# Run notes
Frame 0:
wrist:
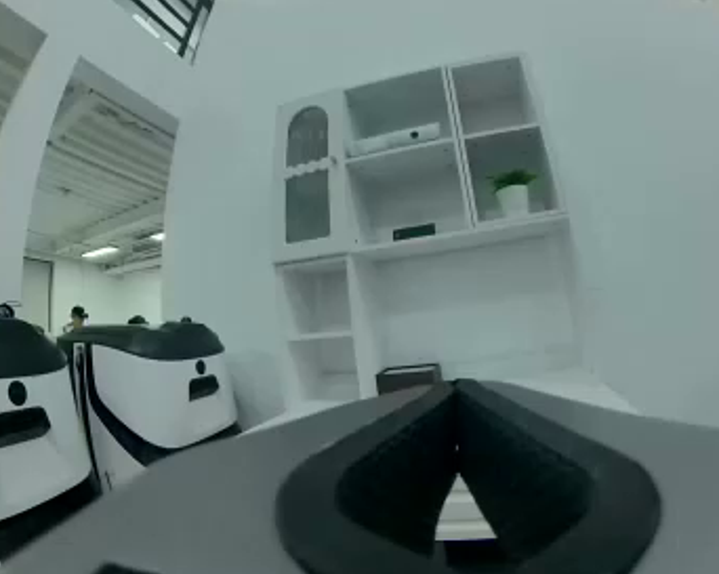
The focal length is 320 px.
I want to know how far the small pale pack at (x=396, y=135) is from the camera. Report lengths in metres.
0.980m
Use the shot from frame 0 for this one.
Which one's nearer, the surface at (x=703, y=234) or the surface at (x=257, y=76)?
the surface at (x=703, y=234)
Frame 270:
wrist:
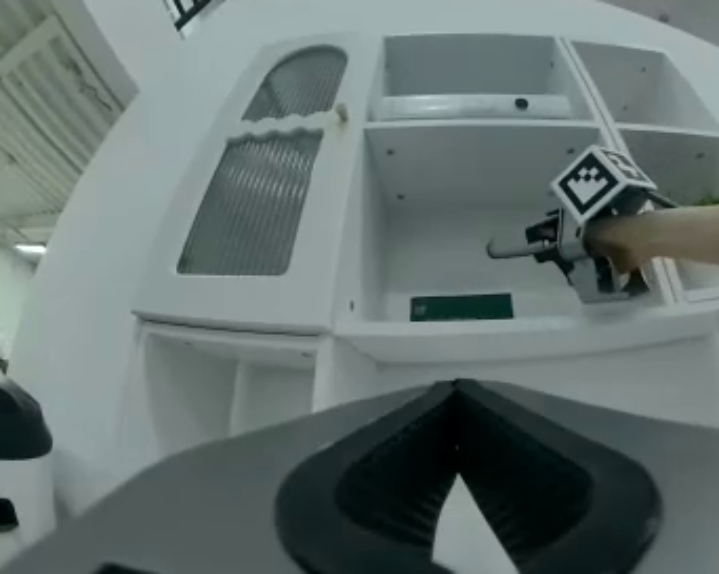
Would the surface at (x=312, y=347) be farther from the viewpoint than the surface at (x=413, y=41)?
no
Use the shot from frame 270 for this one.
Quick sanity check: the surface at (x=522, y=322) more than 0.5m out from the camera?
no
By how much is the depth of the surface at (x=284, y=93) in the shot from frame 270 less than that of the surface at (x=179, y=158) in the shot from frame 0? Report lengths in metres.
1.288m
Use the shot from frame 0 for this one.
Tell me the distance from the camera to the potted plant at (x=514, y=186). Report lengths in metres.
0.828m
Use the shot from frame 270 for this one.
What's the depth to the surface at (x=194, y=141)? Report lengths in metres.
0.945m
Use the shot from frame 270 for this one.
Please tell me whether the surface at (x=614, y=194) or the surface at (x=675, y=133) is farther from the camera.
the surface at (x=675, y=133)
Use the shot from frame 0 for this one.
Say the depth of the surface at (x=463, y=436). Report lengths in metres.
0.107m
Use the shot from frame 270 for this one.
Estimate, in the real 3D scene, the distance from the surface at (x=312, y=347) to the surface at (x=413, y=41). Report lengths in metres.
0.650m
